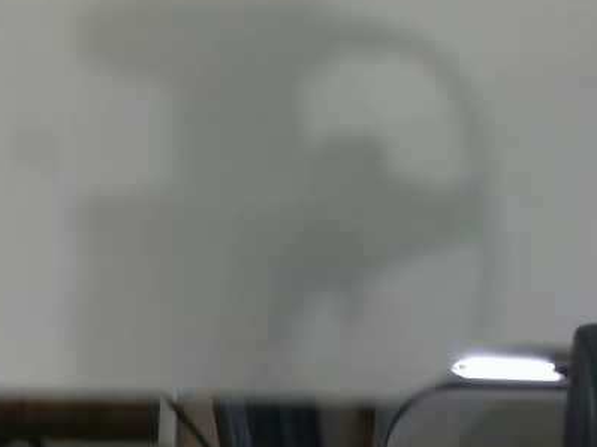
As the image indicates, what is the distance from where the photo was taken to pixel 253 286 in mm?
388

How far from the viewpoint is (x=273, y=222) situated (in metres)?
0.38

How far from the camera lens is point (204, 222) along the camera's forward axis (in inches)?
15.12

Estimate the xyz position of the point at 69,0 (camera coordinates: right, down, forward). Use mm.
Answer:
(-90, -89, 372)

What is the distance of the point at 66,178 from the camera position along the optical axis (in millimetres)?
381

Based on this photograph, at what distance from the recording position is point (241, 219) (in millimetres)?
384

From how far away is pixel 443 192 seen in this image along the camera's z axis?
1.257ft

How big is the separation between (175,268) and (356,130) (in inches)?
3.71

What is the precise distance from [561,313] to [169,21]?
0.673ft

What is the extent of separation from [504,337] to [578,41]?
0.427 feet

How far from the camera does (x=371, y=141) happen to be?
1.247 ft

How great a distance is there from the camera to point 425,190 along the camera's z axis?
0.38 meters

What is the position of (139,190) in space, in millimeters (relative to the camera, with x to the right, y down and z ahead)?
(-65, -14, 382)

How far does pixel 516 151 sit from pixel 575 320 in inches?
3.07

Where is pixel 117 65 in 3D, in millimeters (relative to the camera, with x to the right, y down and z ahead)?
(-73, -64, 375)

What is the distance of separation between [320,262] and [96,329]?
9.6 cm

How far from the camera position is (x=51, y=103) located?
37.7cm
